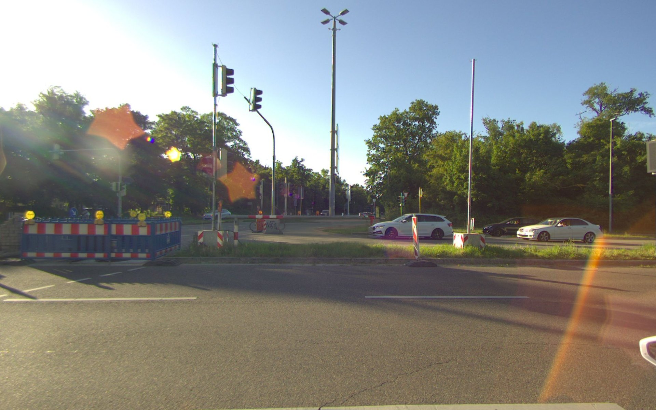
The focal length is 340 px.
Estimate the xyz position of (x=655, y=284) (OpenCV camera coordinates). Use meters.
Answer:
(6.82, 1.55, 7.06)

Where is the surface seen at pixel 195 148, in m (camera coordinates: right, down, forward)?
(-25.08, -10.64, 62.64)

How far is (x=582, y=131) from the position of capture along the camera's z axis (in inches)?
1556

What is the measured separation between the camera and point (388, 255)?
9.44 metres

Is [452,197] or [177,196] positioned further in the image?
[177,196]

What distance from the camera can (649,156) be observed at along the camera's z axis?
11449 mm

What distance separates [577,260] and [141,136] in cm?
5520

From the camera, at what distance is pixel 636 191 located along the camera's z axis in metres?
34.0

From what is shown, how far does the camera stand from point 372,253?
32.4 feet

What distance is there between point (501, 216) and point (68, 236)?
3466 centimetres

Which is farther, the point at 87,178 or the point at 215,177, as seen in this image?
the point at 87,178

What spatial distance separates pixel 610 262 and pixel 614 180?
32.0 m

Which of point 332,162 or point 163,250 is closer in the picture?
point 163,250

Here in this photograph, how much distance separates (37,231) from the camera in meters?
8.32

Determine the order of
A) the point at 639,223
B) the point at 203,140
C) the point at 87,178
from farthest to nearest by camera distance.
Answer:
the point at 203,140
the point at 87,178
the point at 639,223

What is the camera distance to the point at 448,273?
7764mm

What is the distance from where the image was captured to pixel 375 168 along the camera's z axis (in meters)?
56.9

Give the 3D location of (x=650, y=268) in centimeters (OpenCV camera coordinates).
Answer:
(858, 156, 903)

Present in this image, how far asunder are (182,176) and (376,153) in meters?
33.4

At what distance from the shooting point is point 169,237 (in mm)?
9950

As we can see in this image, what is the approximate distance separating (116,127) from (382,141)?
41.9 m

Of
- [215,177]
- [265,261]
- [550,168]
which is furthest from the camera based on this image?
[550,168]

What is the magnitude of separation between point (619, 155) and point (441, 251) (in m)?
39.9
